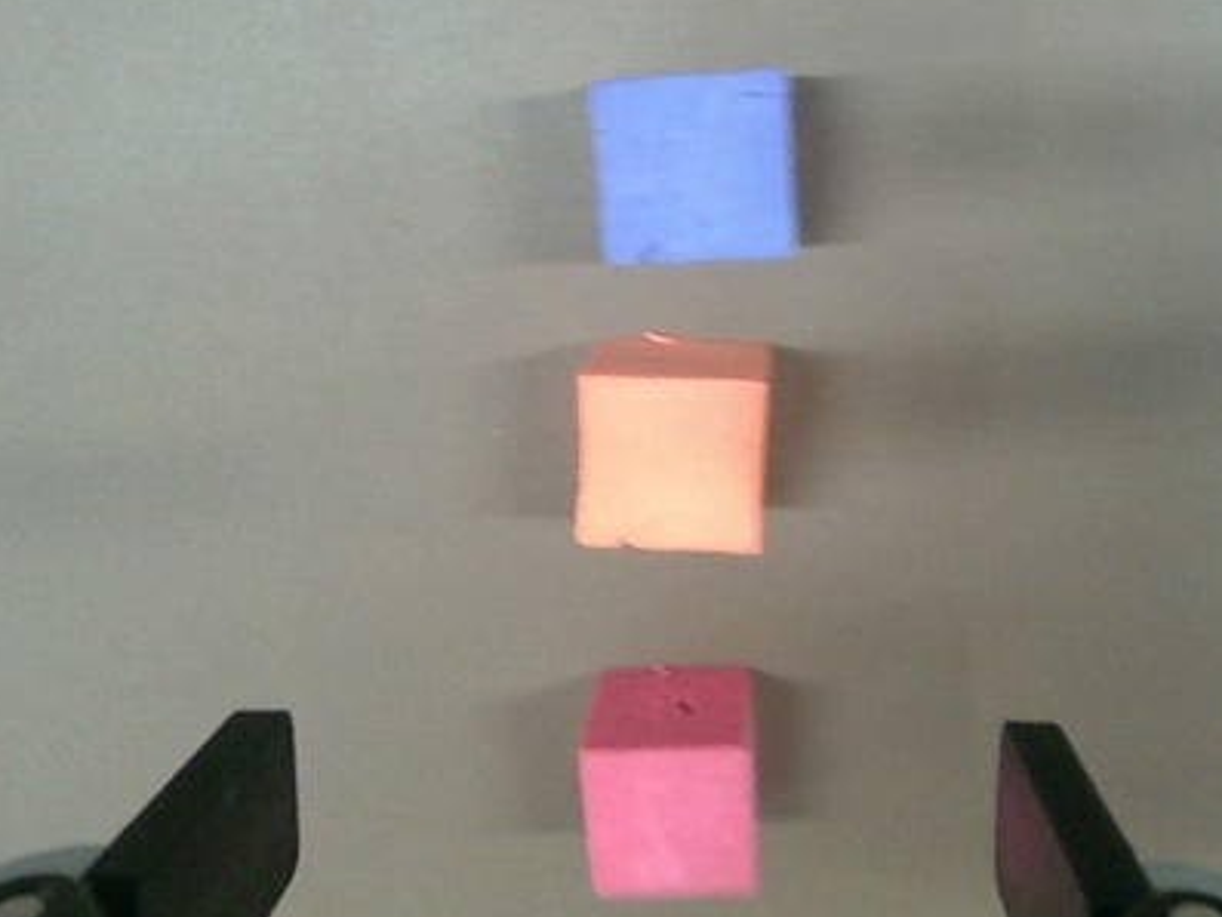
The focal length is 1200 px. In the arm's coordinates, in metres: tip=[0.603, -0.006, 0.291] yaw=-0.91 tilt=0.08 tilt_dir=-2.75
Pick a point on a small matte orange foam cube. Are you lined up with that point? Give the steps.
Small matte orange foam cube: at (669, 404)
Spot straight below the gripper: (708, 407)
Gap right in the picture ≈ -0.013 m
Gap up in the picture ≈ 0.001 m
Picture right, in the arm's axes = (cos(yaw), sin(yaw)) = (cos(-0.91), sin(-0.91)) = (0.614, -0.790)
Picture up, in the arm's axes = (-sin(yaw), cos(yaw)) = (0.790, 0.614)
Move = gap right × picture right + gap up × picture up = -0.013 × (0.614, -0.790) + 0.001 × (0.790, 0.614) = (-0.007, 0.011) m
New position = tip + move = (0.603, -0.006) + (-0.007, 0.011) = (0.596, 0.005) m
Length of the move = √((-0.007)² + 0.011²) = 0.013 m
Lined up (within 0.02 m)? 0.013 < 0.02, so yes
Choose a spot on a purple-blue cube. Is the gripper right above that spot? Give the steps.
Purple-blue cube: at (697, 149)
Spot straight below the gripper: (708, 407)
Gap right in the picture ≈ -0.002 m
Gap up in the picture ≈ 0.085 m
Picture right, in the arm's axes = (cos(yaw), sin(yaw)) = (cos(-0.91), sin(-0.91)) = (0.614, -0.790)
Picture up, in the arm's axes = (-sin(yaw), cos(yaw)) = (0.790, 0.614)
Move = gap right × picture right + gap up × picture up = -0.002 × (0.614, -0.790) + 0.085 × (0.790, 0.614) = (0.066, 0.054) m
New position = tip + move = (0.603, -0.006) + (0.066, 0.054) = (0.669, 0.048) m
Length of the move = √(0.066² + 0.054²) = 0.085 m
Lined up (within 0.02 m)? 0.085 ≥ 0.02, so no
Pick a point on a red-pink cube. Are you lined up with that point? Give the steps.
Red-pink cube: at (669, 740)
Spot straight below the gripper: (708, 407)
Gap right in the picture ≈ -0.017 m
Gap up in the picture ≈ -0.124 m
Picture right, in the arm's axes = (cos(yaw), sin(yaw)) = (cos(-0.91), sin(-0.91)) = (0.614, -0.790)
Picture up, in the arm's axes = (-sin(yaw), cos(yaw)) = (0.790, 0.614)
Move = gap right × picture right + gap up × picture up = -0.017 × (0.614, -0.790) + (-0.124) × (0.790, 0.614) = (-0.108, -0.063) m
New position = tip + move = (0.603, -0.006) + (-0.108, -0.063) = (0.495, -0.069) m
Length of the move = √((-0.108)² + (-0.063)²) = 0.125 m
Lined up (within 0.02 m)? 0.125 ≥ 0.02, so no
